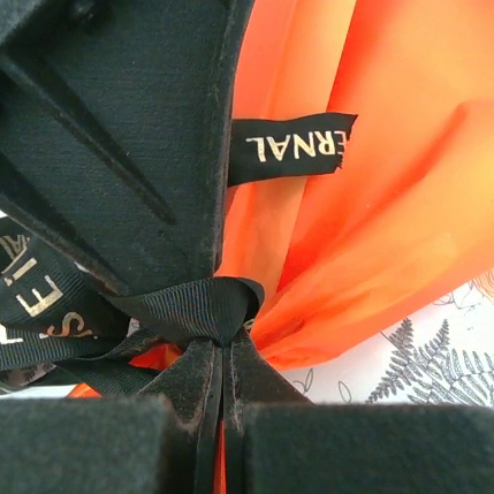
forward distance from the fingertips along the tool axis to the paper seen at (412,169): 7cm
lateral gap from the jaws to the paper seen at (412,169): right 8cm
Euclidean distance to the ribbon seen at (195,309) from fingertips: 3cm
